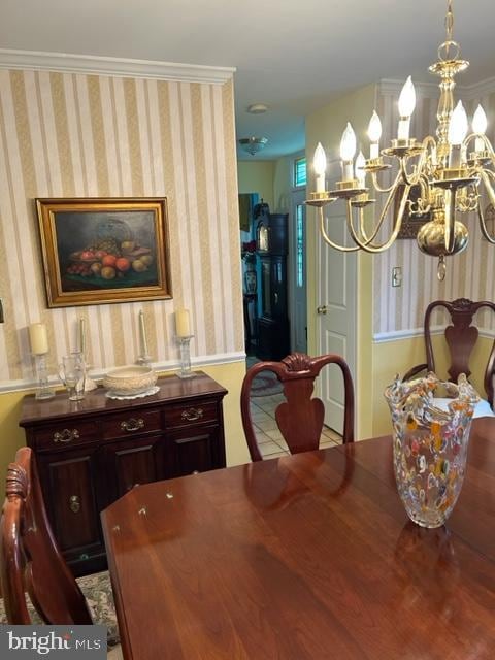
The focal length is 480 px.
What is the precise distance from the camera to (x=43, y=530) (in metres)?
1.19

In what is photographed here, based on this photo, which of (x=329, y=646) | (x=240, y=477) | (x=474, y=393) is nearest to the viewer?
(x=329, y=646)

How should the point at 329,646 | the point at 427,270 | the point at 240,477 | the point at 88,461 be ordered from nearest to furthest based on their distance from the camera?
the point at 329,646, the point at 240,477, the point at 88,461, the point at 427,270

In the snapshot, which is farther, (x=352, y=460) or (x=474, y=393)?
(x=352, y=460)

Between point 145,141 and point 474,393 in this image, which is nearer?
point 474,393

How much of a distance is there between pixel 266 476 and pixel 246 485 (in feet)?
0.26

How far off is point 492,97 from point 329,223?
135 cm

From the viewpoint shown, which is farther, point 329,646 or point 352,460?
point 352,460

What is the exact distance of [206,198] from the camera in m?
2.81

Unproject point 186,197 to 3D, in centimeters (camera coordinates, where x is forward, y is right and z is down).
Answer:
(277, -36, -77)

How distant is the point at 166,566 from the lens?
116 cm

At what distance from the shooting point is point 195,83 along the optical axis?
2.69m

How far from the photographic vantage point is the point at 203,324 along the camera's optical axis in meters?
2.93

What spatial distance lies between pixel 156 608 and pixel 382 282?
108 inches

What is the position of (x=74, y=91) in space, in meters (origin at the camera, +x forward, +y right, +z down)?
(2.48, -0.90, -1.25)

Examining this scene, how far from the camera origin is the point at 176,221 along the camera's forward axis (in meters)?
2.77

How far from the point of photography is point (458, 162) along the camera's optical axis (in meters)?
1.31

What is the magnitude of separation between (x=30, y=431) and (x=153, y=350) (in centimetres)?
84

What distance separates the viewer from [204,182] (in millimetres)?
2797

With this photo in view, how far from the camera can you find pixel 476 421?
1969mm

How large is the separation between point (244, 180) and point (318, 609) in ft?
18.9

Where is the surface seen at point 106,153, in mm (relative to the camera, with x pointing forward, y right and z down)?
(2590, -767, -963)

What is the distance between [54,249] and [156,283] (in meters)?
0.57
